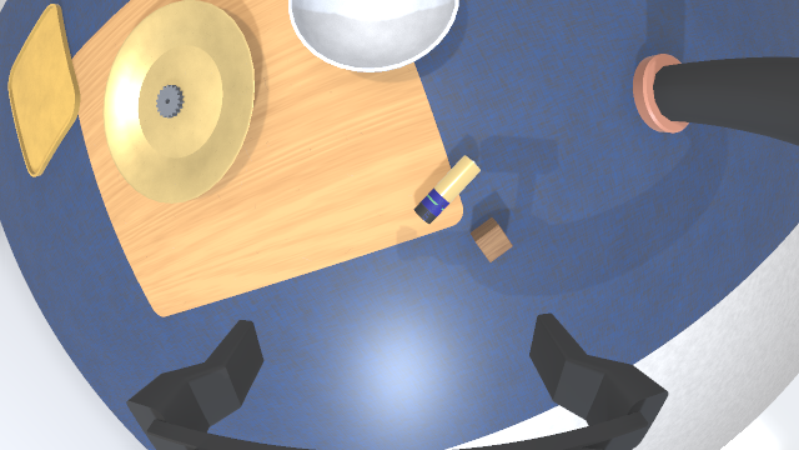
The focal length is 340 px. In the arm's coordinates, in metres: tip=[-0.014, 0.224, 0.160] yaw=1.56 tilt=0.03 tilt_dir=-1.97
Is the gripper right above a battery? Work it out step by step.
Battery: at (447, 189)
Going straight down, the gripper lands at: (401, 207)
Offset right in the image ≈ 0.042 m
Offset up in the image ≈ 0.021 m
Image right, in the arm's axes = (cos(yaw), sin(yaw)) = (cos(1.56), sin(1.56)) = (0.011, 1.000)
Image up, in the arm's axes = (-sin(yaw), cos(yaw)) = (-1.000, 0.011)
Move = offset right · image right + offset up · image up = 0.042 · (0.011, 1.000) + 0.021 · (-1.000, 0.011) = (-0.021, 0.042) m
Target = tip + move = (-0.014, 0.224) + (-0.021, 0.042) = (-0.035, 0.266) m
Length of the move = √((-0.021)² + 0.042²) = 0.047 m
Lined up (within 0.02 m)? 0.047 ≥ 0.02, so no
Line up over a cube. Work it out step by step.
Cube: at (491, 239)
Going straight down, the gripper lands at: (401, 207)
Offset right in the image ≈ 0.083 m
Offset up in the image ≈ -0.025 m
Image right, in the arm's axes = (cos(yaw), sin(yaw)) = (cos(1.56), sin(1.56)) = (0.011, 1.000)
Image up, in the arm's axes = (-sin(yaw), cos(yaw)) = (-1.000, 0.011)
Move = offset right · image right + offset up · image up = 0.083 · (0.011, 1.000) + (-0.025) · (-1.000, 0.011) = (0.026, 0.083) m
Target = tip + move = (-0.014, 0.224) + (0.026, 0.083) = (0.012, 0.307) m
Length of the move = √(0.026² + 0.083²) = 0.087 m
Already lined up (within 0.02 m)? 0.087 ≥ 0.02, so no
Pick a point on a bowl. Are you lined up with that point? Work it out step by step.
Bowl: at (371, 30)
Going straight down, the gripper lands at: (401, 207)
Offset right in the image ≈ -0.025 m
Offset up in the image ≈ 0.171 m
Image right, in the arm's axes = (cos(yaw), sin(yaw)) = (cos(1.56), sin(1.56)) = (0.011, 1.000)
Image up, in the arm's axes = (-sin(yaw), cos(yaw)) = (-1.000, 0.011)
Move = offset right · image right + offset up · image up = -0.025 · (0.011, 1.000) + 0.171 · (-1.000, 0.011) = (-0.171, -0.023) m
Target = tip + move = (-0.014, 0.224) + (-0.171, -0.023) = (-0.185, 0.201) m
Length of the move = √((-0.171)² + (-0.023)²) = 0.173 m
Lined up (within 0.02 m)? 0.173 ≥ 0.02, so no
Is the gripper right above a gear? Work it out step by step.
Gear: at (170, 101)
Going straight down, the gripper lands at: (401, 207)
Offset right in the image ≈ -0.243 m
Offset up in the image ≈ 0.126 m
Image right, in the arm's axes = (cos(yaw), sin(yaw)) = (cos(1.56), sin(1.56)) = (0.011, 1.000)
Image up, in the arm's axes = (-sin(yaw), cos(yaw)) = (-1.000, 0.011)
Move = offset right · image right + offset up · image up = -0.243 · (0.011, 1.000) + 0.126 · (-1.000, 0.011) = (-0.129, -0.242) m
Target = tip + move = (-0.014, 0.224) + (-0.129, -0.242) = (-0.143, -0.018) m
Length of the move = √((-0.129)² + (-0.242)²) = 0.274 m
Lined up (within 0.02 m)? 0.274 ≥ 0.02, so no
